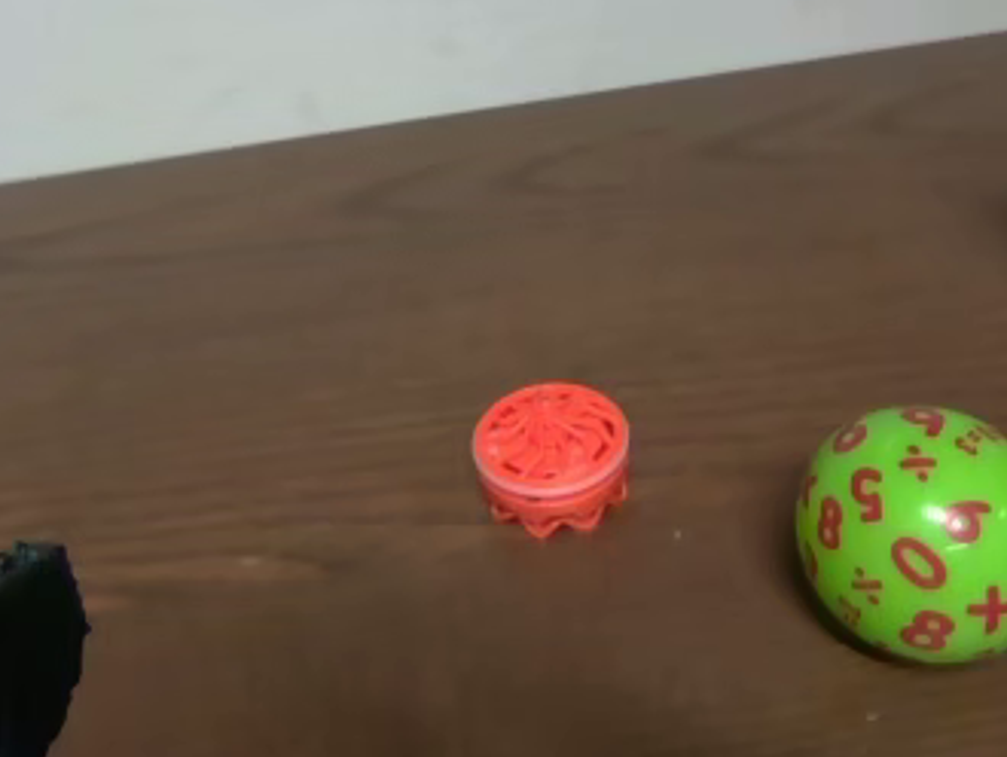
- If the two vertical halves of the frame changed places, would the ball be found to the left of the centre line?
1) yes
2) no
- 1
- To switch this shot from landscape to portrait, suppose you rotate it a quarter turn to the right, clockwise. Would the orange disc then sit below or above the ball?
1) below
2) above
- 2
